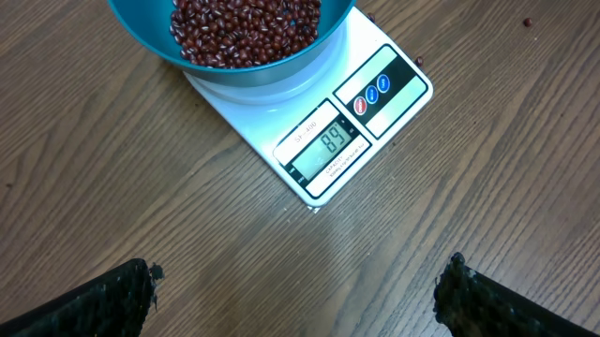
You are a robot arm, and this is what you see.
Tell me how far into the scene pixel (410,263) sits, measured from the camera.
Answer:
26 centimetres
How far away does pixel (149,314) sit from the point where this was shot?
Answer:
25 centimetres
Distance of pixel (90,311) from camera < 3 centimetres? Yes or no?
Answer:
no
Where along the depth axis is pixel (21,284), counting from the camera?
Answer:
25 centimetres
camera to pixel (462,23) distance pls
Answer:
29 centimetres
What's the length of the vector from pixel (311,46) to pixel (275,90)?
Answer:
7 centimetres
